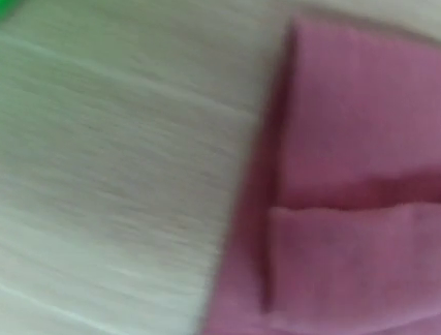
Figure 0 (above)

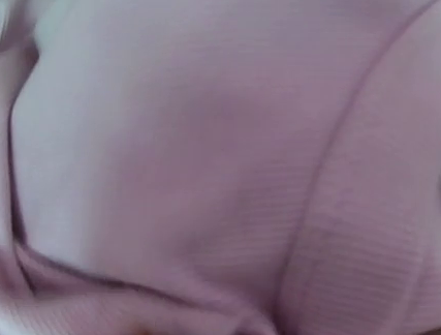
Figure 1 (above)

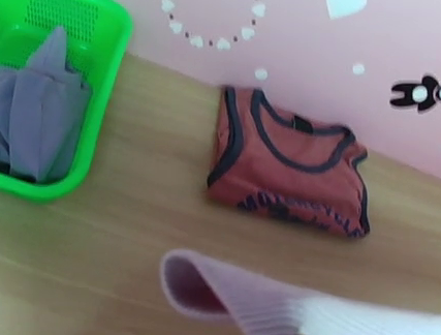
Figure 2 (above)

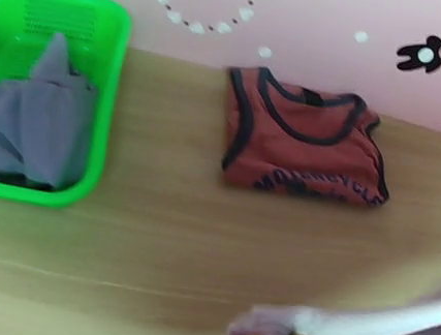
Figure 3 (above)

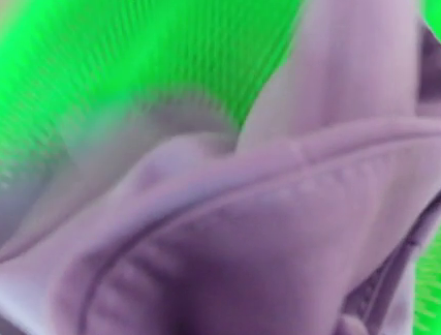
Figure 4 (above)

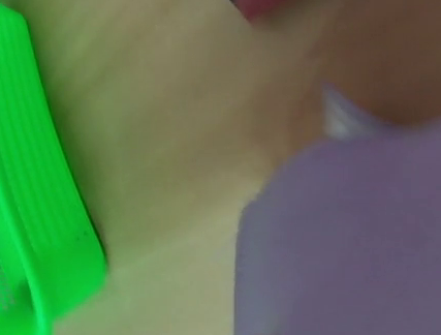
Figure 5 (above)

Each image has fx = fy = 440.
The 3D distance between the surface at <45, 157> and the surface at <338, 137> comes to 23.9 cm.
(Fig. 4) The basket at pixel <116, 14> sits 24.6 cm from the camera.
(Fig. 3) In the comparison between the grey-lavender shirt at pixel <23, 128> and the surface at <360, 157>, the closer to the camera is the grey-lavender shirt at pixel <23, 128>.
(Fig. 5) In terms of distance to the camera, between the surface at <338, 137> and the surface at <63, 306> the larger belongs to the surface at <63, 306>.
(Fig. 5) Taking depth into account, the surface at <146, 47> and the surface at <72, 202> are 13.9 cm apart.
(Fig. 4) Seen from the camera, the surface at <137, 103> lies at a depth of 27.1 cm.
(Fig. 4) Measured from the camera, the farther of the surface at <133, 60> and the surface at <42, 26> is the surface at <133, 60>.
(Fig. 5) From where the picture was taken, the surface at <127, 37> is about 32.4 cm away.
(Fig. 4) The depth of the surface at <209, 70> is 27.7 cm.
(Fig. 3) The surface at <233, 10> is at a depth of 68.4 cm.
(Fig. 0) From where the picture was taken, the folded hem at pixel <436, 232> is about 14.7 cm away.
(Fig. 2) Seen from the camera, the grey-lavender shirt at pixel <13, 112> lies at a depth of 51.1 cm.
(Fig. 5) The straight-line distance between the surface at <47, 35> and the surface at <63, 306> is 25.6 cm.
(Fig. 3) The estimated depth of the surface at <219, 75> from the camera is 78.4 cm.
